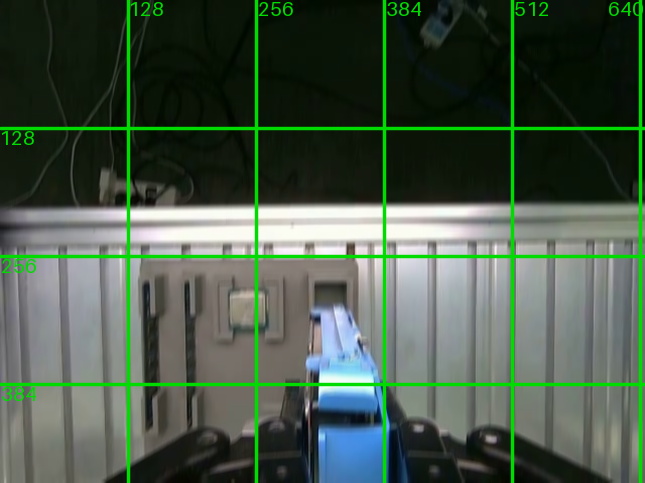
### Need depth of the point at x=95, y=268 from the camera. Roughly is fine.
Around 0.38 metres.

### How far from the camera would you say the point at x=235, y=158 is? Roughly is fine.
It's roughly 1.21 metres from the lens.

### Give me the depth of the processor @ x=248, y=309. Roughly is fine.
0.37 metres from the camera.

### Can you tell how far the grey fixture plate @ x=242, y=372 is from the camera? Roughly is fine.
The grey fixture plate @ x=242, y=372 sits about 0.38 metres away.

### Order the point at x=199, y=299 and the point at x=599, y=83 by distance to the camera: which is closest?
Should be the point at x=199, y=299.

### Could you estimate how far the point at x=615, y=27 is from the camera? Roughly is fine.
1.23 metres from the camera.

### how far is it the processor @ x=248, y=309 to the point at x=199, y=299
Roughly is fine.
Best guess: 0.05 metres.

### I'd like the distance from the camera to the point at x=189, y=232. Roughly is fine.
0.39 metres.

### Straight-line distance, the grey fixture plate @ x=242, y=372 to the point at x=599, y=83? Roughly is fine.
roughly 1.43 metres

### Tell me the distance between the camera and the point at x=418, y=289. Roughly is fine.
0.39 metres.

